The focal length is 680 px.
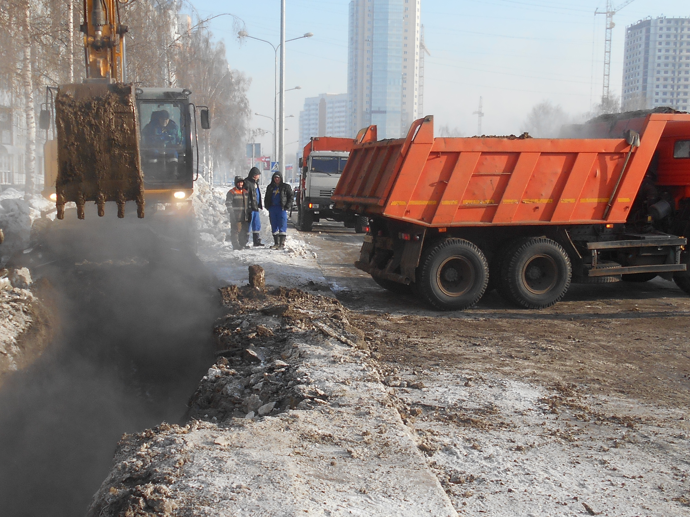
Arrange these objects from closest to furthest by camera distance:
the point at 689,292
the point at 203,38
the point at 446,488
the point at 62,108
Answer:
the point at 446,488 → the point at 62,108 → the point at 689,292 → the point at 203,38

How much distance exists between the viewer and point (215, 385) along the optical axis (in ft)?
17.9

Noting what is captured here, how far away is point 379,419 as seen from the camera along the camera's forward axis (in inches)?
174

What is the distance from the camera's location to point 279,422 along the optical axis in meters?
4.33

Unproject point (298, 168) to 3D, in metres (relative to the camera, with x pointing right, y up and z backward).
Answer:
(-2.71, 5.19, -39.25)

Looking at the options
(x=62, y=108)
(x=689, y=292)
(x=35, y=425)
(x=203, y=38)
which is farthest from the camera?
(x=203, y=38)

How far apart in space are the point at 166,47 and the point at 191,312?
2578 centimetres

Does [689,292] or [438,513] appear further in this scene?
[689,292]

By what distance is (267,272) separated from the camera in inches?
418

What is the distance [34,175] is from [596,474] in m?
27.4

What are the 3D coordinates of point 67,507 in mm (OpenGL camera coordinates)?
(-2115, -1901, -5052)

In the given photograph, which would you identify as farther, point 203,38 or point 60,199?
point 203,38

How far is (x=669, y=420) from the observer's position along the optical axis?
4.88m

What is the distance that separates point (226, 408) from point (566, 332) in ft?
14.7

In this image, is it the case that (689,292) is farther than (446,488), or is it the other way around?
(689,292)

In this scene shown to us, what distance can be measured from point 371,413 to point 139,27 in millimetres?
24103

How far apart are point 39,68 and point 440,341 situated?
65.1 feet

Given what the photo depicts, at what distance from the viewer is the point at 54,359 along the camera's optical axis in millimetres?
7216

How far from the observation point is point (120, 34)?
10.3 meters

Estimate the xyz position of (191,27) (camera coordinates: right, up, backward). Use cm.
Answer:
(-769, 1158, -3395)

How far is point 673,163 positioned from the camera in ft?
33.6

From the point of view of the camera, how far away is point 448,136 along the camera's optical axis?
8804 mm

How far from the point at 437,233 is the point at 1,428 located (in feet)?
18.4
